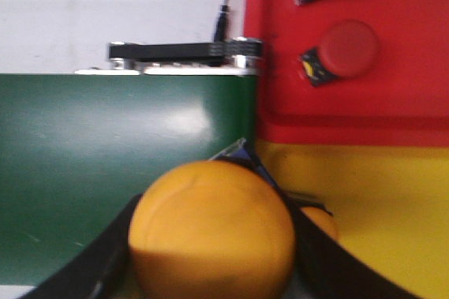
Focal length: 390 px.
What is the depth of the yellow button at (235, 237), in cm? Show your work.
Physical size ~ 3.7 cm
Edges: (129, 237), (294, 237)
Apparent size = 294 - 129 = 165 px
Distance from the camera = focal length * physical size / apparent size = 390 * 3.7 / 165 = 8.7 cm
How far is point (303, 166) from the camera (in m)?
0.326
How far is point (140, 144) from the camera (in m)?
0.269
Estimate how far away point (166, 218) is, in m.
0.085
